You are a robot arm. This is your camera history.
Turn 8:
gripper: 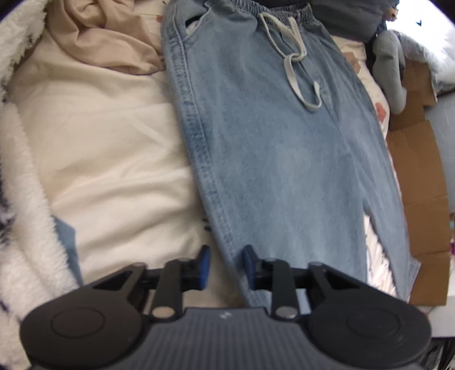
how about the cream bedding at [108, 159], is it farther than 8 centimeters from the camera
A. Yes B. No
A. Yes
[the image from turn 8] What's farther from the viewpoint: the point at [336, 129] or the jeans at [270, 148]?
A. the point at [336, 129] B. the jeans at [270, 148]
A. the point at [336, 129]
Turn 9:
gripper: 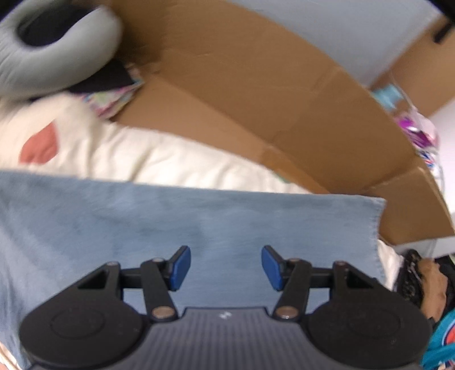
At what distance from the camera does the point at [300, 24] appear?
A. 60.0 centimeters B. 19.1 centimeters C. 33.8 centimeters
B. 19.1 centimeters
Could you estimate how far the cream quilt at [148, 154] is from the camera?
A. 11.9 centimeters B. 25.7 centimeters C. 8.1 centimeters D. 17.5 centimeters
B. 25.7 centimeters
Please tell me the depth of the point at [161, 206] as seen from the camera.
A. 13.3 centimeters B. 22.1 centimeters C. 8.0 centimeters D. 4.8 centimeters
B. 22.1 centimeters
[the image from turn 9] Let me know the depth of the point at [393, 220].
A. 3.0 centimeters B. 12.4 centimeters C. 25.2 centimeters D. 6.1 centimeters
C. 25.2 centimeters
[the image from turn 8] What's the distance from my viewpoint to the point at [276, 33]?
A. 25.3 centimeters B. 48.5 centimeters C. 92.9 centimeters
A. 25.3 centimeters
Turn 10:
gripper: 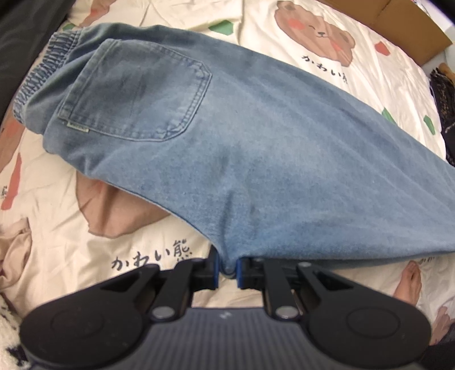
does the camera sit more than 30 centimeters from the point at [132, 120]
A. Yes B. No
B. No
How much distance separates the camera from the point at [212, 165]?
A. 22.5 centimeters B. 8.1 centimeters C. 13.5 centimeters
C. 13.5 centimeters
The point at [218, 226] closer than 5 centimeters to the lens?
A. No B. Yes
A. No
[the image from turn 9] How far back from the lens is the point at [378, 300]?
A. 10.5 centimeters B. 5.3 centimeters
B. 5.3 centimeters
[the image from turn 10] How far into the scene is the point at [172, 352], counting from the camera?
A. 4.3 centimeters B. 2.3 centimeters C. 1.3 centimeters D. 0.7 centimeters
A. 4.3 centimeters
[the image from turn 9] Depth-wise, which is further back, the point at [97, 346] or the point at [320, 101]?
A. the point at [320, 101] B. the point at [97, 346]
A. the point at [320, 101]
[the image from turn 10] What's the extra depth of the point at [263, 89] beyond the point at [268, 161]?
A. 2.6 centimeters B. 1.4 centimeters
A. 2.6 centimeters
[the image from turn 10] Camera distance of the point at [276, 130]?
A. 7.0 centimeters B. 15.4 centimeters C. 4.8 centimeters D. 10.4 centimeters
B. 15.4 centimeters
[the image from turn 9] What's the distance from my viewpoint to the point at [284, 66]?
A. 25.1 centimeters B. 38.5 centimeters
A. 25.1 centimeters
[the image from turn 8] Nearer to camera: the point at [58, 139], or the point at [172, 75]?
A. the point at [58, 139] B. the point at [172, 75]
A. the point at [58, 139]
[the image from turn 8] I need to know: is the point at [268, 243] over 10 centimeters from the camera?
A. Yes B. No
A. Yes
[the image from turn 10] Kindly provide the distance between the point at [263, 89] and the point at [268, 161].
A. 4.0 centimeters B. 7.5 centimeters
B. 7.5 centimeters
